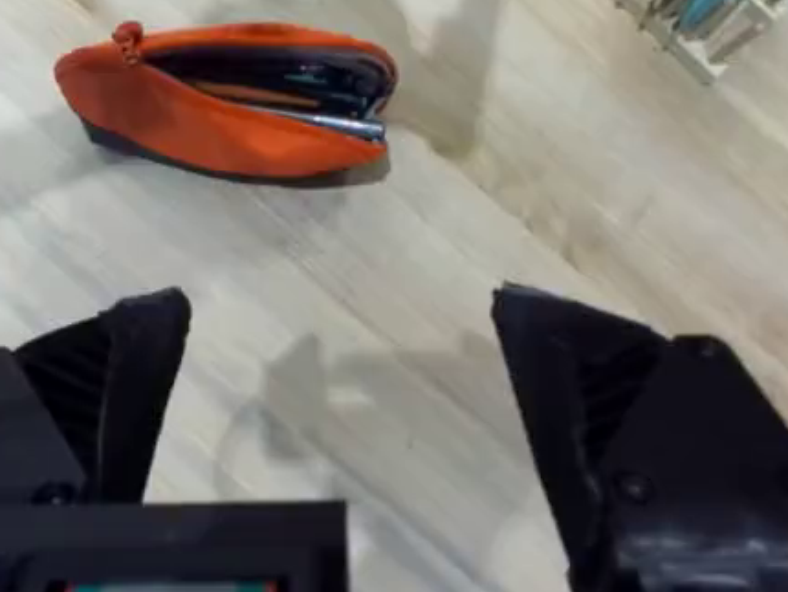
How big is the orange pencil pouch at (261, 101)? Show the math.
Physical span ≈ 22.0 cm
Opposite edges: (66, 100), (383, 103)
Span in the image = √((383 - 66)² + (103 - 100)²) = 317 px
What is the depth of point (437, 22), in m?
0.523
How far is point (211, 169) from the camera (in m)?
0.508
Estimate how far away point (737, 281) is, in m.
0.507
